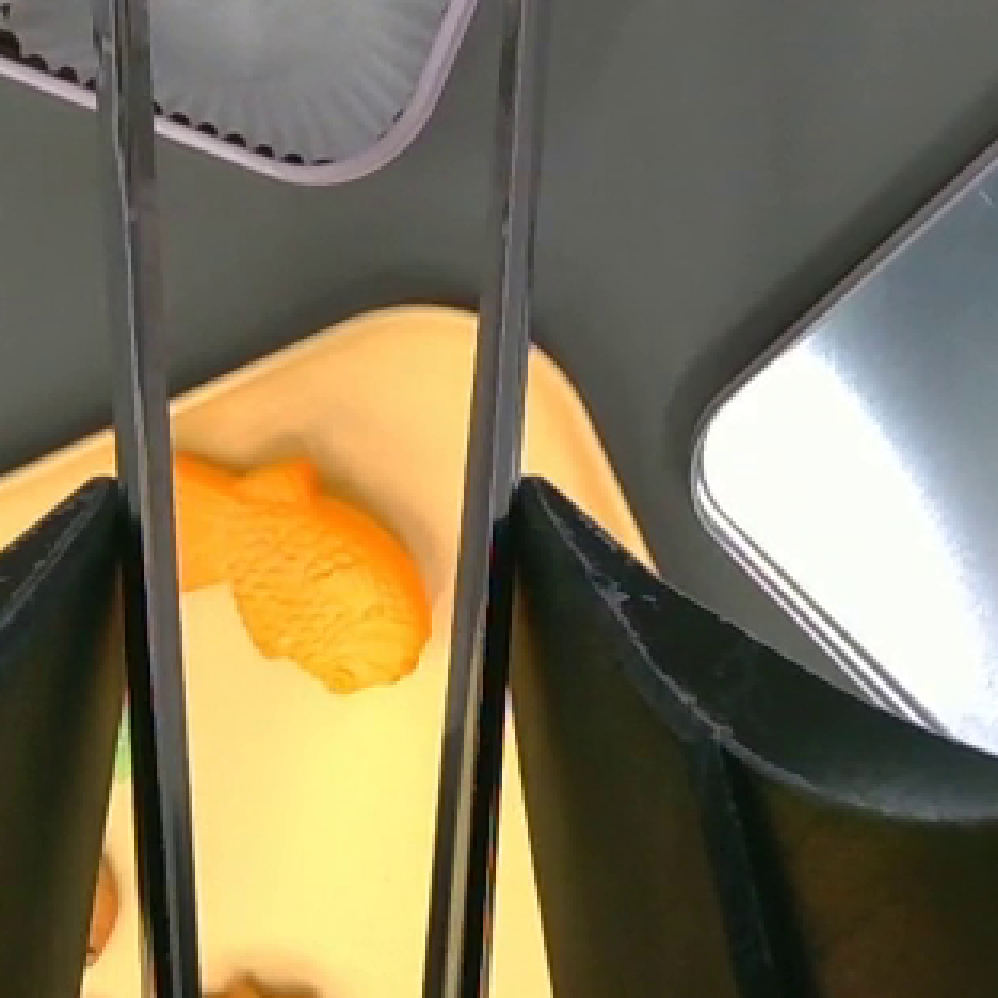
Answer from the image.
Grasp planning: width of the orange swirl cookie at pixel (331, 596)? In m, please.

0.033

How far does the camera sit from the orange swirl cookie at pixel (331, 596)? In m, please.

0.245

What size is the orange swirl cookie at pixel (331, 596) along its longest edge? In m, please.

0.062

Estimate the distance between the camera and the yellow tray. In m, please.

0.270

